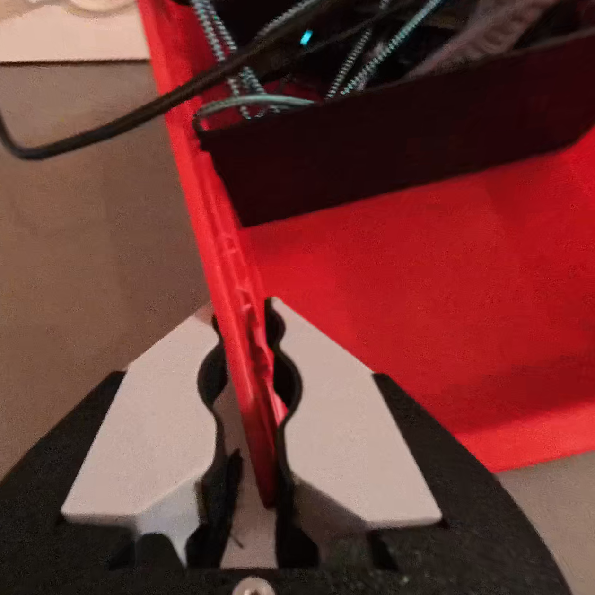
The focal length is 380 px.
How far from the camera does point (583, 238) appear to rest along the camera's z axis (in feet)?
0.734

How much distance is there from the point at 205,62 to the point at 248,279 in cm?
15.8

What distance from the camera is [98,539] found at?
0.183 feet

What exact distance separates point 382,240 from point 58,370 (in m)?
0.179

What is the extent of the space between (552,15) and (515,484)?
0.206 metres

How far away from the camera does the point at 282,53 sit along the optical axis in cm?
19.5

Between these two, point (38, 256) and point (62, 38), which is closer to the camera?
point (38, 256)

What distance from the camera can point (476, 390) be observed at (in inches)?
7.73

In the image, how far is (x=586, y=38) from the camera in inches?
6.36

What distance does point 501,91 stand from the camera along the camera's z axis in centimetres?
17.5

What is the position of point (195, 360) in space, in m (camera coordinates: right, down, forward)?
(-0.028, 0.017, 0.096)

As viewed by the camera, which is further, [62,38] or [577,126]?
[62,38]

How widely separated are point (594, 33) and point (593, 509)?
0.191 m

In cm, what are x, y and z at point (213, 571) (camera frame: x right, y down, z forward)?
(-1.2, 3.8, 4.7)

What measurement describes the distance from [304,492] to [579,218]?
0.227 meters

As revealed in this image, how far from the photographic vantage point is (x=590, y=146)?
0.227 meters

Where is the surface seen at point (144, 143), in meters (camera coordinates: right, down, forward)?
(-0.108, -0.105, 0.264)

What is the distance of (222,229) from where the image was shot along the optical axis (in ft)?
0.452

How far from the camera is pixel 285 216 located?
0.732 feet

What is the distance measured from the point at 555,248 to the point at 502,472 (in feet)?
0.605
